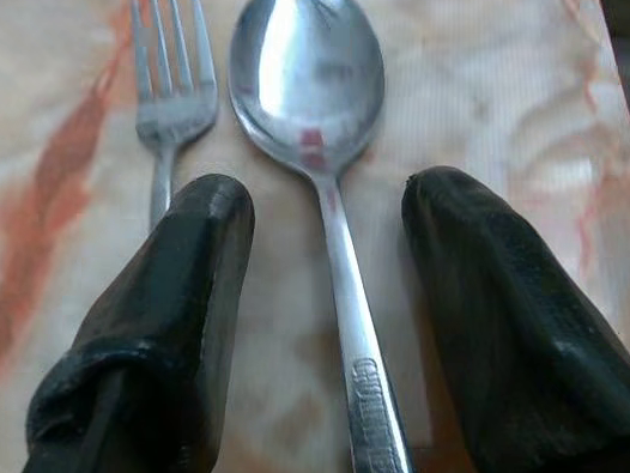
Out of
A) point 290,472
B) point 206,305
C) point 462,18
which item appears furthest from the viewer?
point 462,18

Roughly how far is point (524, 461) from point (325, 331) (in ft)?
0.142

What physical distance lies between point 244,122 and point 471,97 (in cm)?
5.9

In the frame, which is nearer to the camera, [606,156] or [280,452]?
[280,452]

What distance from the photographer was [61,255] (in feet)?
0.379

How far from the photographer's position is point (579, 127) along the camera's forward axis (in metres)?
0.120

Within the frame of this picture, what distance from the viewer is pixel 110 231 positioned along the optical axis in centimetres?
11.7

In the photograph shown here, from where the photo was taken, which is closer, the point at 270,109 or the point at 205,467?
the point at 205,467

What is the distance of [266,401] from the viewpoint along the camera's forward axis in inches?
3.57

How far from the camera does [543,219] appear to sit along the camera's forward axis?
0.349ft

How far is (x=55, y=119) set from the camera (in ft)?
0.462

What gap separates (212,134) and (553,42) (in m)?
0.098

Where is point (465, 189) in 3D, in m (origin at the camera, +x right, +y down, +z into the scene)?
(0.029, -0.009, 0.094)

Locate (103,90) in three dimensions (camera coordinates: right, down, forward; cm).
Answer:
(-6.3, -4.4, 14.4)

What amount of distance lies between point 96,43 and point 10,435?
12.0 cm

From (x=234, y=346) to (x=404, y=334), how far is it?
34mm

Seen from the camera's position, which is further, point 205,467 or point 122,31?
point 122,31

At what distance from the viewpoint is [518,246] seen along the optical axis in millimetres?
68

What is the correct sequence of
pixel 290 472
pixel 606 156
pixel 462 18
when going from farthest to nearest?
pixel 462 18, pixel 606 156, pixel 290 472

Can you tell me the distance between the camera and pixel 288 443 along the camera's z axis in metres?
0.087

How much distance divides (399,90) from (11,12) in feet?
0.486

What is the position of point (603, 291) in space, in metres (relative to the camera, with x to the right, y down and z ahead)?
(0.058, 0.011, 0.097)

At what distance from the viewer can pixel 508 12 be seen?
0.144m
